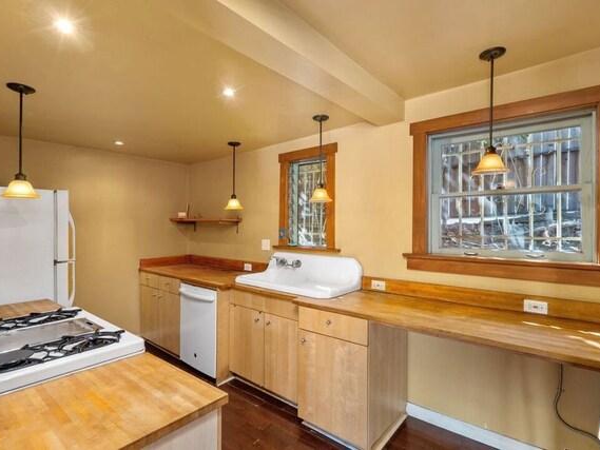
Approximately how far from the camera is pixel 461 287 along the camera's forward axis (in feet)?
6.90

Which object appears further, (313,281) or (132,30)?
(313,281)

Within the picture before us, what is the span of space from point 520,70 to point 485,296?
4.67 feet

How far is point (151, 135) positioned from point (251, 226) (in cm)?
136

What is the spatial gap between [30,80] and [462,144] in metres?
2.83

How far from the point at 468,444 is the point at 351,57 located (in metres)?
2.52

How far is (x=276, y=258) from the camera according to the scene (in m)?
3.21

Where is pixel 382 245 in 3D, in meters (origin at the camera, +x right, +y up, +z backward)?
(0.66, -0.16, -2.51)

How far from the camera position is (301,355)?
2210 mm

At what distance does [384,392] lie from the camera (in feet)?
6.77

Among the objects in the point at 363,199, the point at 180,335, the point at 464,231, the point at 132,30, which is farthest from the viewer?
the point at 180,335

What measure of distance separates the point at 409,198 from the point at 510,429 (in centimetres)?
161

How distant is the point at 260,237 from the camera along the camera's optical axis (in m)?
3.56

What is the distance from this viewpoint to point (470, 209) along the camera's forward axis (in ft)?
7.13

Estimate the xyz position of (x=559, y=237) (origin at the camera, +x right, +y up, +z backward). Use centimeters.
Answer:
(156, -8, -184)

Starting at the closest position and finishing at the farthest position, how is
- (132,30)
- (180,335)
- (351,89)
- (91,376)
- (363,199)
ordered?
(91,376) → (132,30) → (351,89) → (363,199) → (180,335)

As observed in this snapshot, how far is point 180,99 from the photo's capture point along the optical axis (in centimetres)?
229

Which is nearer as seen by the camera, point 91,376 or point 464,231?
point 91,376

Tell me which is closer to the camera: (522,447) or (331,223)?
(522,447)

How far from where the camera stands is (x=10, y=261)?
238 cm

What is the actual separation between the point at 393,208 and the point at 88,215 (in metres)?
3.32

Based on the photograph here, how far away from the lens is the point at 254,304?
8.90 feet

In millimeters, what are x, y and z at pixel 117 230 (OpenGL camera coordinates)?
(-2166, -63, -3857)
